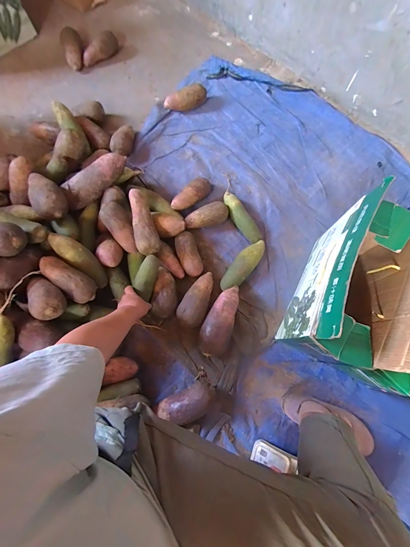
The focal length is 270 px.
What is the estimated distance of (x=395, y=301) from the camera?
54.6cm

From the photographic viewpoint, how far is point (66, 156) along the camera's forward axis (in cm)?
76.4

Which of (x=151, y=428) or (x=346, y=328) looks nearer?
(x=151, y=428)

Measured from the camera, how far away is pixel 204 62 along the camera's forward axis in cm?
100.3

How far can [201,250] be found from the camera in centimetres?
84.7

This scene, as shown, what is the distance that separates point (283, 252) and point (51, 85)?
3.397 ft

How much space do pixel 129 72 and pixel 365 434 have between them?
4.592 feet

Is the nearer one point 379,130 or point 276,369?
point 276,369

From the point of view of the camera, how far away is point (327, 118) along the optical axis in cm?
92.6

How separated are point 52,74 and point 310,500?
1394 millimetres

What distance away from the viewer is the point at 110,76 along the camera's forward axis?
99.4 centimetres

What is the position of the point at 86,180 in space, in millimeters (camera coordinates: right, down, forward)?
(-326, -253, 727)

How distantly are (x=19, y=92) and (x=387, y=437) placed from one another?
1.600 m

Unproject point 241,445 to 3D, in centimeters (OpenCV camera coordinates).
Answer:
(9.6, 45.0, 69.6)

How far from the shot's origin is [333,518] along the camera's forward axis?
30.6 cm

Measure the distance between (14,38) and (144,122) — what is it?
0.575m

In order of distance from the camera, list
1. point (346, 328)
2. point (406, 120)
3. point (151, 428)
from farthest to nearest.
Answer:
point (406, 120) > point (346, 328) > point (151, 428)

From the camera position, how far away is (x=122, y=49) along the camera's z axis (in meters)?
1.016

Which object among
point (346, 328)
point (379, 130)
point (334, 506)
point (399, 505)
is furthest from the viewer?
point (379, 130)

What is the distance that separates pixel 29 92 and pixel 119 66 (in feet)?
1.128

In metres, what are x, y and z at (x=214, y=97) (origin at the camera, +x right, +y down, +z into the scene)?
(0.036, -0.651, 0.981)

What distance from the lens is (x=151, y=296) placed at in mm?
735

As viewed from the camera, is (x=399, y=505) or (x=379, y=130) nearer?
(x=399, y=505)
